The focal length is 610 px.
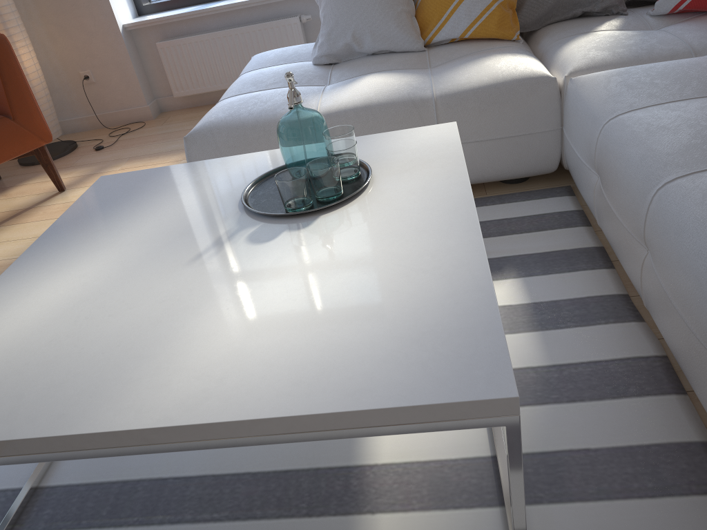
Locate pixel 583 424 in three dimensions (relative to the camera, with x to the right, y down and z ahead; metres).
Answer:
(0.48, 0.33, 1.29)

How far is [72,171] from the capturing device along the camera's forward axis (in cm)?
346

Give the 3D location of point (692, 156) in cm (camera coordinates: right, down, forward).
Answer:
(74, -24, 134)

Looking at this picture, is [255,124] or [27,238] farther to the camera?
[27,238]

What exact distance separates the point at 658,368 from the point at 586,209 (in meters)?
0.80

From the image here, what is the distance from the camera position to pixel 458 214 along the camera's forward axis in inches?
49.6

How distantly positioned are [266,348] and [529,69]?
1540 mm

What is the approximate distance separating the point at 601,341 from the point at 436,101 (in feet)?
3.32

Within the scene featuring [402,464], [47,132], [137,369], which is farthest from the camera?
[47,132]

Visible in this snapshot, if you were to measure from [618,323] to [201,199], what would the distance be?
1.10 meters

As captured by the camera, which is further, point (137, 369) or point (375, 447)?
point (375, 447)

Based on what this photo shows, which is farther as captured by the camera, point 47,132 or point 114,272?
point 47,132

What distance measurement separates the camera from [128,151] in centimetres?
359

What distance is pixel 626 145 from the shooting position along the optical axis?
4.94 feet

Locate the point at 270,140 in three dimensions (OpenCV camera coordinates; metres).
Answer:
(-0.29, -0.45, 2.19)

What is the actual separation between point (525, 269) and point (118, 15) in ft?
10.6

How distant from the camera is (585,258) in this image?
5.90ft

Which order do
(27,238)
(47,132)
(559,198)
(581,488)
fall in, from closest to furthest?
(581,488) → (559,198) → (27,238) → (47,132)

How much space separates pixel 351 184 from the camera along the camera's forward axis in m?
1.48

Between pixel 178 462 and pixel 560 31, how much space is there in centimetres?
209

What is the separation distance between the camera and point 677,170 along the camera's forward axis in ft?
4.33

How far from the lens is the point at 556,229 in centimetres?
196

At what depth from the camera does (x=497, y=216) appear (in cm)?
211
